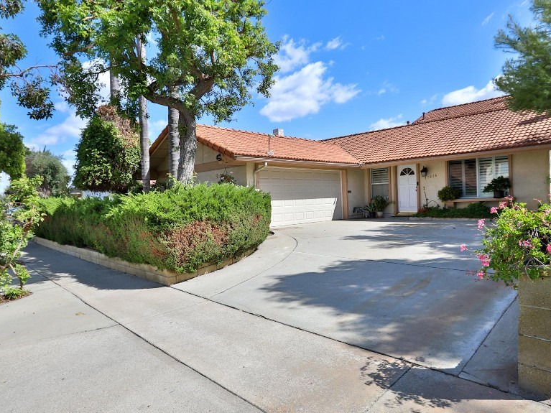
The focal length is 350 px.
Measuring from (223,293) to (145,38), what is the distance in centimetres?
616

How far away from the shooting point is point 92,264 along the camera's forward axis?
9.07 metres

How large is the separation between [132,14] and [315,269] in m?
6.29

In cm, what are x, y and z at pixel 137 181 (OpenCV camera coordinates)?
(-611, -111, 1526)

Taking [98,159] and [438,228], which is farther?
[98,159]

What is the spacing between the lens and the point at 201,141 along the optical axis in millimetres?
13460

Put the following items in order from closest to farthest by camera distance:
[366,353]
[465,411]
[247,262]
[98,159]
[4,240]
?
[465,411] < [366,353] < [4,240] < [247,262] < [98,159]

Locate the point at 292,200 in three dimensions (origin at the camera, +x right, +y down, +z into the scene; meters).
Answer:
(0.65, -0.26, 14.33)

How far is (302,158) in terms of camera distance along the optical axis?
14.1 metres

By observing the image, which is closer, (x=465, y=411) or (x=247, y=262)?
(x=465, y=411)

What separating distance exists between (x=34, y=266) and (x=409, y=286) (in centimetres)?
950

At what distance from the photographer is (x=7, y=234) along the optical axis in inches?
239

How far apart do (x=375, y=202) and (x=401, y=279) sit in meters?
11.6

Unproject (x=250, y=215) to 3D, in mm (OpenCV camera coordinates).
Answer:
(-602, 202, 8225)

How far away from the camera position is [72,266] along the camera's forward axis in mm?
9101

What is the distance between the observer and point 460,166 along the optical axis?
48.7 ft

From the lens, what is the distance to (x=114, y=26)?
6940 mm

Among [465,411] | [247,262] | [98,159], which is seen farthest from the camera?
[98,159]

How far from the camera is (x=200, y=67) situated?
8.47 metres

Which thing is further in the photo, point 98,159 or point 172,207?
point 98,159

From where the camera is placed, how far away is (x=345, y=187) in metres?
16.8

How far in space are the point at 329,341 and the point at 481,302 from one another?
2164mm

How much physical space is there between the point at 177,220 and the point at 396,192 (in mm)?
12827
